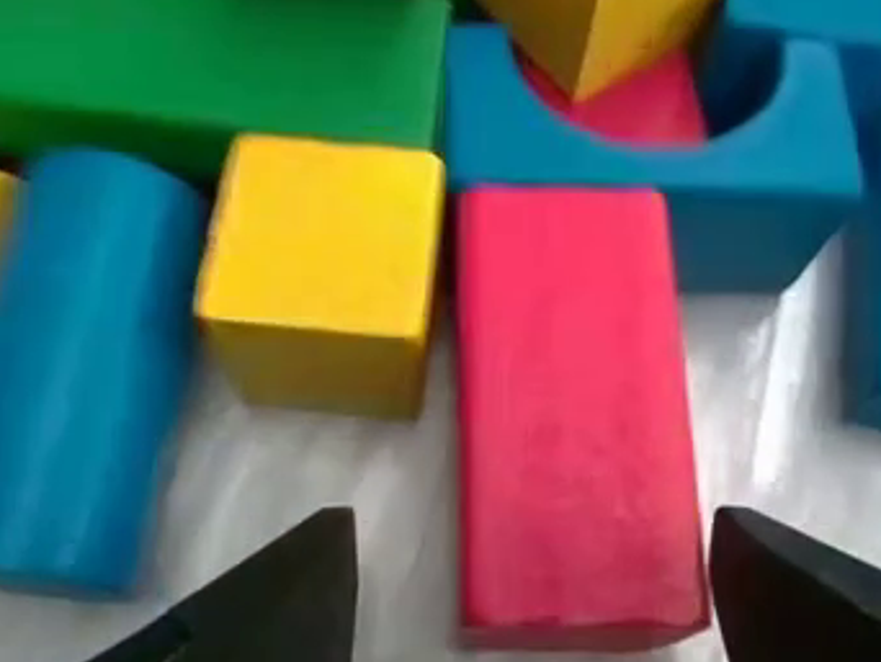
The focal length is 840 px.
TCP correction for the red rectangular block at x=575, y=410:
right 0.6 centimeters, up 1.8 centimeters
TCP correction for the yellow cube at x=323, y=271:
left 2.7 centimeters, up 3.4 centimeters
